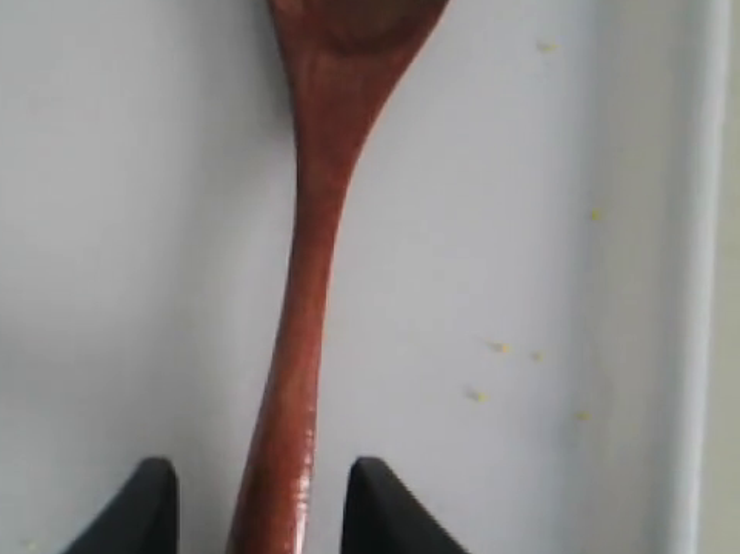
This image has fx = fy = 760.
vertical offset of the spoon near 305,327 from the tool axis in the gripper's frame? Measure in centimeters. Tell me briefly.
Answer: It's 2.5 cm up.
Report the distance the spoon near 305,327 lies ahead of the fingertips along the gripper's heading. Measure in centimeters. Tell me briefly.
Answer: Close to 1.6 cm.
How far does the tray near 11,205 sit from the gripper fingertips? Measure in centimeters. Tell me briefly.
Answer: Roughly 7.4 cm.
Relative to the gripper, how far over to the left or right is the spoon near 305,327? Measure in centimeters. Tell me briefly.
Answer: 0.7 cm right to line up with the spoon near 305,327.
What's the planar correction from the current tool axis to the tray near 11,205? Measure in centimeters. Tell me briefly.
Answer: You'd move 4.7 cm left and 4.1 cm up.
